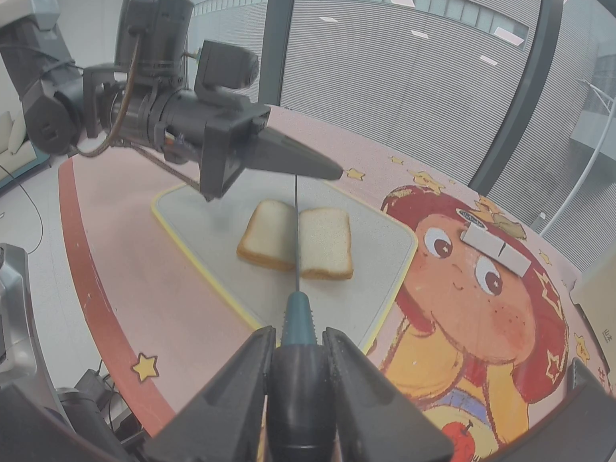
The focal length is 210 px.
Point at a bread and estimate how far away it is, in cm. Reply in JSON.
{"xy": [326, 242], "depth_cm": 18.3}
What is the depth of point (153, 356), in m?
0.103
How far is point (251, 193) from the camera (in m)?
0.239
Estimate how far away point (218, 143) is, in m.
0.116
